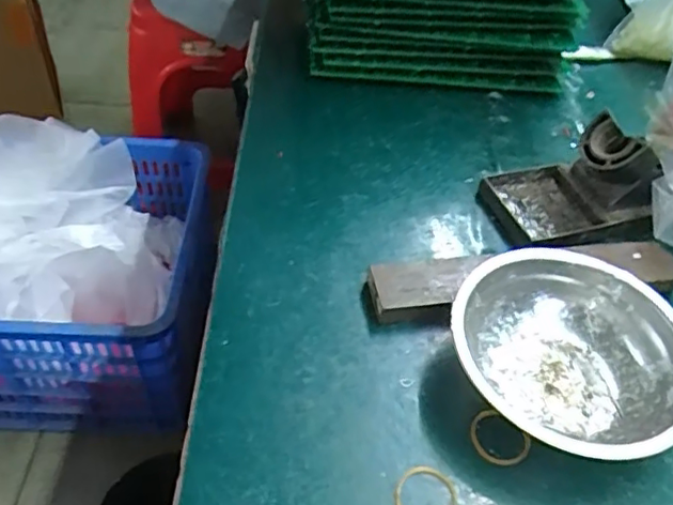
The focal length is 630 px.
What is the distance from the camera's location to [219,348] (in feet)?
1.177

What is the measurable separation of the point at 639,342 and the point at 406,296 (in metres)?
0.134

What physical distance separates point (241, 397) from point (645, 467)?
0.214 m

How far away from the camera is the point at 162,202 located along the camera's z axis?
3.807ft

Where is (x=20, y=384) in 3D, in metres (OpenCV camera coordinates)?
(-0.458, 0.191, 0.917)

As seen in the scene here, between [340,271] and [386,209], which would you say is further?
[386,209]

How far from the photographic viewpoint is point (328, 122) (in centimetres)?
50.3

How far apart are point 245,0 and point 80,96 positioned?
0.608 meters

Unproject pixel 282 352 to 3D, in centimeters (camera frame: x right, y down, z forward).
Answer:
(-3.1, 5.7, 36.1)

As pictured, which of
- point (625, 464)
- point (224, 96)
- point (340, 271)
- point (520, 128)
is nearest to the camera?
point (625, 464)

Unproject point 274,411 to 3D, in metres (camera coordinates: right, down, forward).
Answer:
(-0.033, 0.084, 0.337)

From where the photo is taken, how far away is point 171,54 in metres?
1.096

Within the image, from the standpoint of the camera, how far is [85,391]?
3.074ft

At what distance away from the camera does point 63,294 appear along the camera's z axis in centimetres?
91.2

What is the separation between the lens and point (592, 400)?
353mm

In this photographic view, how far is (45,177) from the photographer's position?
0.996 meters

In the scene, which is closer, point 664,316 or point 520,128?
point 664,316

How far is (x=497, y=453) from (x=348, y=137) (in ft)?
0.861

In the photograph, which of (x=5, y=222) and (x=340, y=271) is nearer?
(x=340, y=271)

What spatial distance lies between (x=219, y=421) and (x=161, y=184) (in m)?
0.839

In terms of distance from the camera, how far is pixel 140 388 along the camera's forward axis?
949 millimetres

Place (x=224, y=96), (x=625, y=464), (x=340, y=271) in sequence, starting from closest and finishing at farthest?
(x=625, y=464) < (x=340, y=271) < (x=224, y=96)

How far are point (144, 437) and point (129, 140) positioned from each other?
47.8cm
